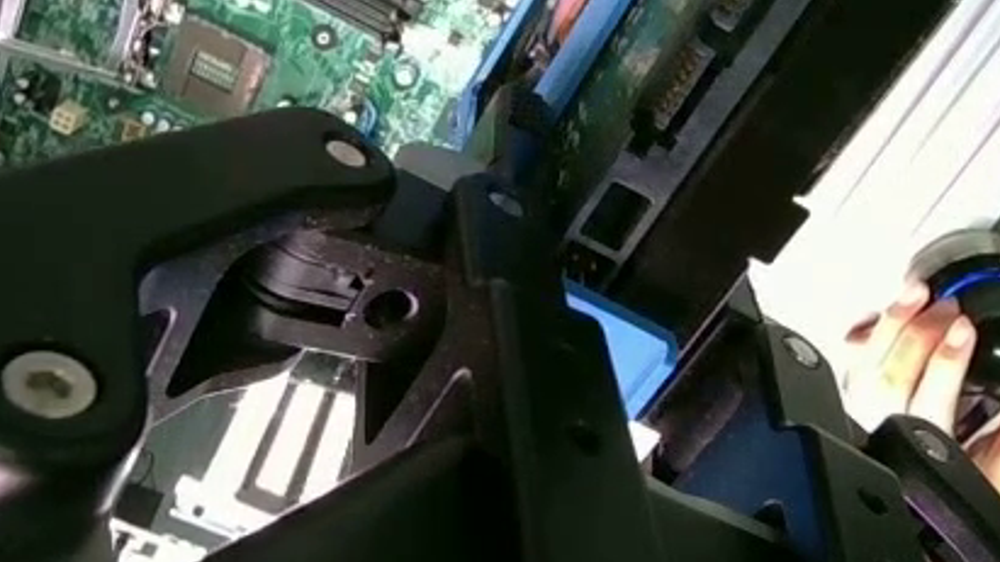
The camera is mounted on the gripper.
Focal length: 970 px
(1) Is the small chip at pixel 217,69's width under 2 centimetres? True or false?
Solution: False.
